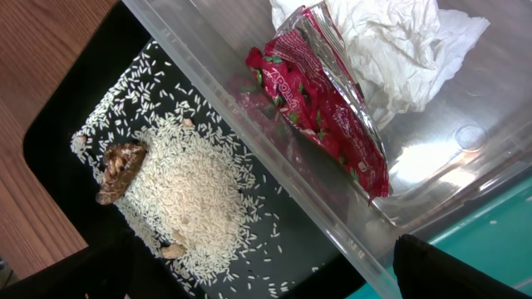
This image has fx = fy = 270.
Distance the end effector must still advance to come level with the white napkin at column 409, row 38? Approx. 10.4 cm
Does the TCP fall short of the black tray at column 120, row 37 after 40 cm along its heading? No
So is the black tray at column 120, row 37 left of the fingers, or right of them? Left
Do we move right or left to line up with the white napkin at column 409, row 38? Right
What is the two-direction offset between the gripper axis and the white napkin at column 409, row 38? 8.6 cm right, 6.2 cm up
